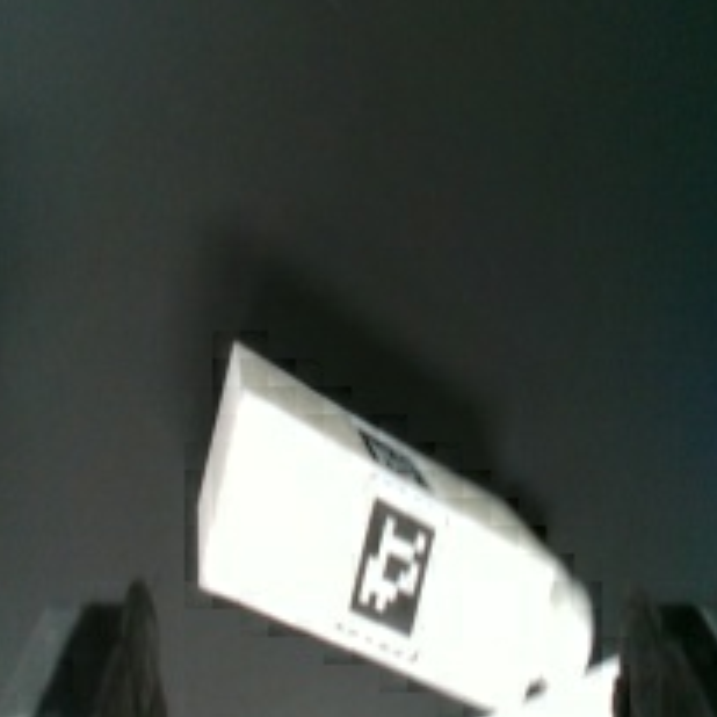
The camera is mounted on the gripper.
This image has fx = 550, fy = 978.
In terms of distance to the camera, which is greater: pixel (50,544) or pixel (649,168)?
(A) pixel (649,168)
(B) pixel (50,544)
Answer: (A)
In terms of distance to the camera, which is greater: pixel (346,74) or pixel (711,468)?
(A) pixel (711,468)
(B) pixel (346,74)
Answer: (A)
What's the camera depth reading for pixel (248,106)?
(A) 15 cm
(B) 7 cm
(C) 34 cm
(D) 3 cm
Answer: (A)
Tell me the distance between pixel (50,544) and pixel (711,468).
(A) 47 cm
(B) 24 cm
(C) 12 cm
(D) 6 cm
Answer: (B)
